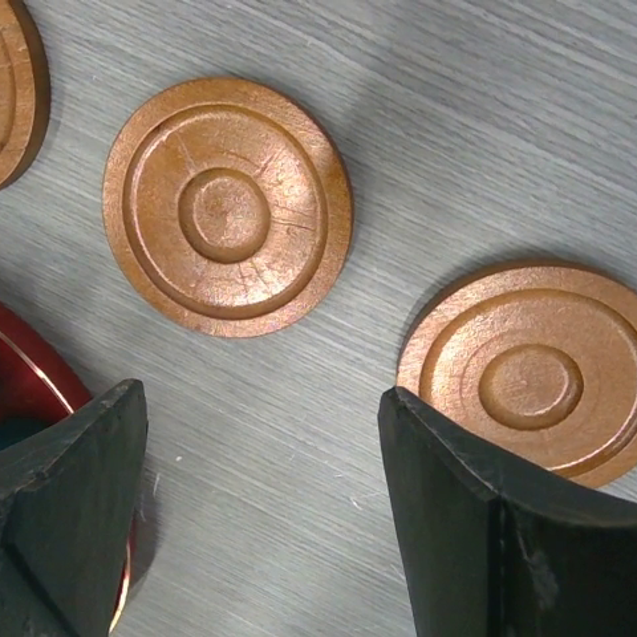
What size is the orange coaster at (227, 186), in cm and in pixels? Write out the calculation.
Actual size ~ 10.7 cm
Opposite edges: (228, 78), (228, 336)
Size in pixels = 336 - 78 = 258 px
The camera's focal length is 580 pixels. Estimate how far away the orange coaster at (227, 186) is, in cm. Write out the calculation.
Depth = focal length * actual size / size in pixels = 580 * 10.7 / 258 = 24.1 cm
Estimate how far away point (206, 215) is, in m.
0.247
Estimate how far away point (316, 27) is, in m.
0.214
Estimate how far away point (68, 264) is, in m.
0.279
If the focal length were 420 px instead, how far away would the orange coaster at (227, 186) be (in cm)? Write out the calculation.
Depth = focal length * actual size / size in pixels = 420 * 10.7 / 258 = 17.4 cm
